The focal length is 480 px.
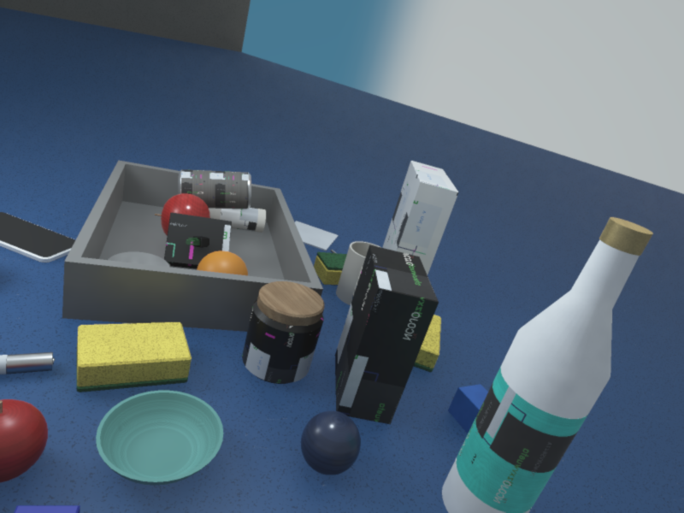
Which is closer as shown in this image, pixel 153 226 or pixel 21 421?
pixel 21 421

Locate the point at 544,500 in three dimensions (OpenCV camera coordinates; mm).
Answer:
(210, 253, 498)

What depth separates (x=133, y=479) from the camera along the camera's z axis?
36.8cm

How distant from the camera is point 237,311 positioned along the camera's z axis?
611 mm

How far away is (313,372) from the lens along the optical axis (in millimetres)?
589

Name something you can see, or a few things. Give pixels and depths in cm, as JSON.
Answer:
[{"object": "bottle", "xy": [545, 386], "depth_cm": 37.2}, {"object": "plug", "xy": [198, 241], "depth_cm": 69.4}, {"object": "ball", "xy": [330, 443], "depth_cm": 42.8}, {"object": "box", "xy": [421, 213], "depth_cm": 75.5}]

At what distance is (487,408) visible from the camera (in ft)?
1.38

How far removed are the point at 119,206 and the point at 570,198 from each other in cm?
208.1

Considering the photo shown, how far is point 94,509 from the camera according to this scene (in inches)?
14.48

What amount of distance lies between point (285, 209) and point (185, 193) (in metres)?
0.17

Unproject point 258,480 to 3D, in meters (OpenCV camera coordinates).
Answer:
(-0.074, 0.200, 0.429)

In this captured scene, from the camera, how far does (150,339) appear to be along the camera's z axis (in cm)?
51.1

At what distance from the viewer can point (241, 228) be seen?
2.966 feet

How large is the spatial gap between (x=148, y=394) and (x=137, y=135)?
1056 mm

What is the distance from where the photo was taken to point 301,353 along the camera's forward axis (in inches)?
21.14

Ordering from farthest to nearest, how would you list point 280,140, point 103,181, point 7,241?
point 280,140 > point 103,181 > point 7,241

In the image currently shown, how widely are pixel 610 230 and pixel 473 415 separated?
29.0 cm

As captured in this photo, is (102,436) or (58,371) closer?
(102,436)
